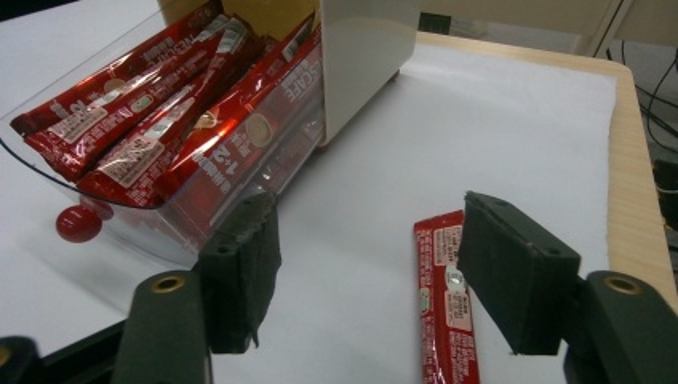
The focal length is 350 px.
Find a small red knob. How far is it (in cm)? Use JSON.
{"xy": [79, 220], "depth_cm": 15.5}
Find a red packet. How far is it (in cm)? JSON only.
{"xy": [448, 340], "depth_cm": 13.9}
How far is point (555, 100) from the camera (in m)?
0.294
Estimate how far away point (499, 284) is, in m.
0.080
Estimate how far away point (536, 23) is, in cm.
138.3
